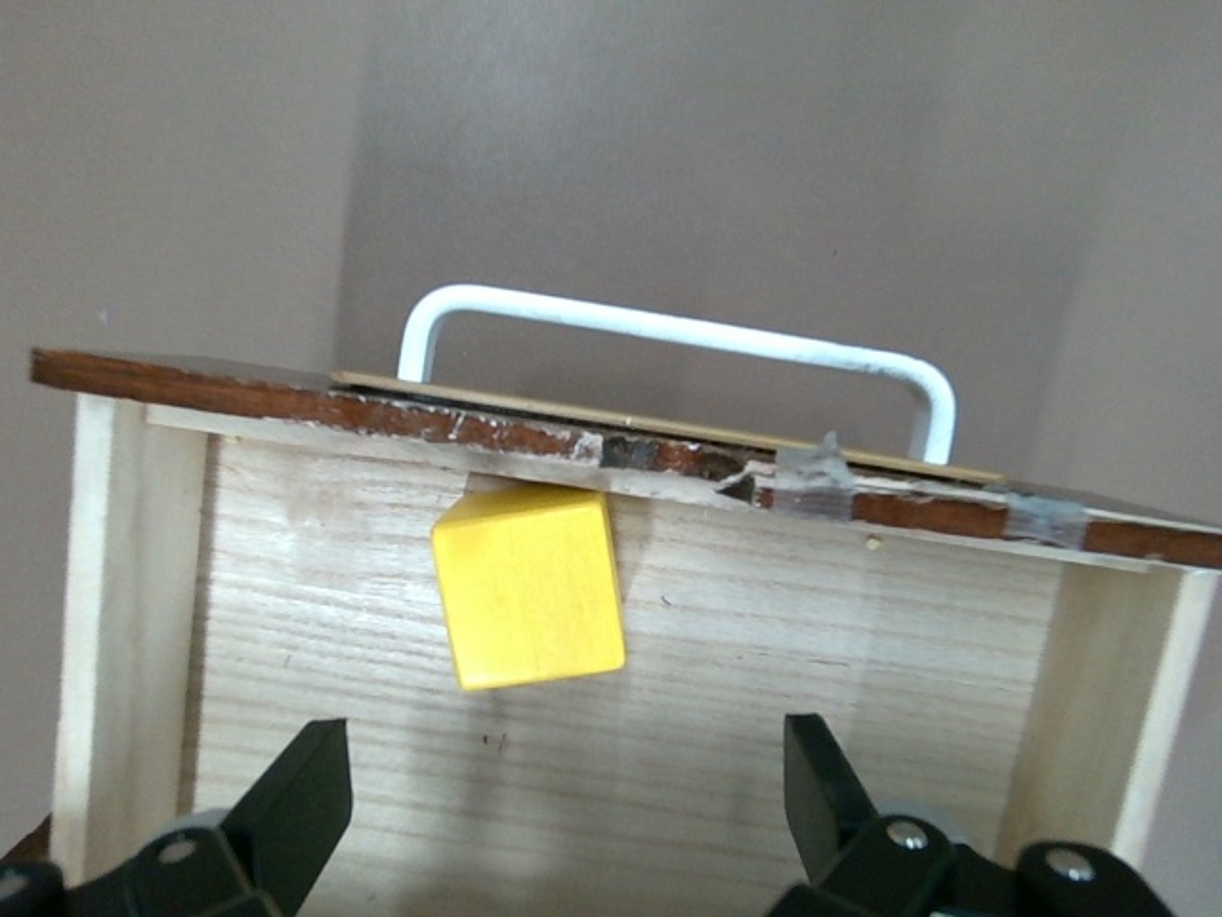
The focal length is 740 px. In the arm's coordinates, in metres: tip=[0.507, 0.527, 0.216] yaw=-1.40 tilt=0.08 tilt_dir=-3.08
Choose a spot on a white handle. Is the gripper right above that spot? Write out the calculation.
White handle: at (464, 297)
Where the gripper would land: (577, 641)
Gap right in the picture ≈ -0.031 m
Gap up in the picture ≈ 0.096 m
Picture right, in the arm's axes = (cos(yaw), sin(yaw)) = (cos(-1.40), sin(-1.40)) = (0.170, -0.985)
Picture up, in the arm's axes = (-sin(yaw), cos(yaw)) = (0.985, 0.170)
Move = gap right × picture right + gap up × picture up = -0.031 × (0.170, -0.985) + 0.096 × (0.985, 0.170) = (0.089, 0.047) m
New position = tip + move = (0.507, 0.527) + (0.089, 0.047) = (0.596, 0.574) m
Distance to move = √(0.089² + 0.047²) = 0.101 m
Lined up (within 0.02 m)? 0.101 ≥ 0.02, so no
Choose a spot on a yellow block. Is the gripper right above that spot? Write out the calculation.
Yellow block: at (524, 554)
Where the gripper would land: (577, 641)
Gap right in the picture ≈ -0.014 m
Gap up in the picture ≈ 0.026 m
Picture right, in the arm's axes = (cos(yaw), sin(yaw)) = (cos(-1.40), sin(-1.40)) = (0.170, -0.985)
Picture up, in the arm's axes = (-sin(yaw), cos(yaw)) = (0.985, 0.170)
Move = gap right × picture right + gap up × picture up = -0.014 × (0.170, -0.985) + 0.026 × (0.985, 0.170) = (0.023, 0.018) m
New position = tip + move = (0.507, 0.527) + (0.023, 0.018) = (0.530, 0.545) m
Distance to move = √(0.023² + 0.018²) = 0.029 m
Lined up (within 0.02 m)? 0.029 ≥ 0.02, so no
